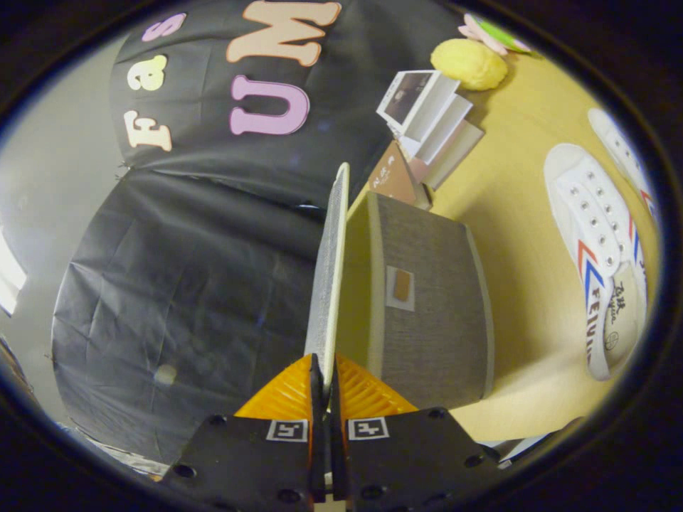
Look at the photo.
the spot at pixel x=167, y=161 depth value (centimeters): 84.8
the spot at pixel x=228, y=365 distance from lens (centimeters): 67.2
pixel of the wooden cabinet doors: Not in view
